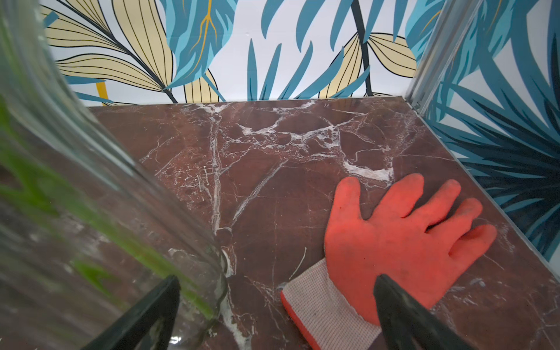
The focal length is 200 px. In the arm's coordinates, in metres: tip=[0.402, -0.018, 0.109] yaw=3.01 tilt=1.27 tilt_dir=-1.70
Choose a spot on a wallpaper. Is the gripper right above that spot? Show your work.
Wallpaper: at (493, 115)
Going straight down, the gripper lands at: (278, 328)
Offset right in the image: about 0.319 m
Offset up in the image: about 0.233 m
Image right, in the arm's axes = (cos(yaw), sin(yaw)) = (cos(3.01), sin(3.01)) = (-0.991, 0.131)
Image up, in the arm's axes = (-sin(yaw), cos(yaw)) = (-0.131, -0.991)
Move = offset right * image right + offset up * image up = 0.319 * (-0.991, 0.131) + 0.233 * (-0.131, -0.991) = (-0.347, -0.189) m
Goal = tip + move = (0.402, -0.018) + (-0.347, -0.189) = (0.055, -0.207) m
Length of the move = sqrt((-0.347)^2 + (-0.189)^2) = 0.395 m
Lined up (within 0.02 m)? 0.395 >= 0.02, so no
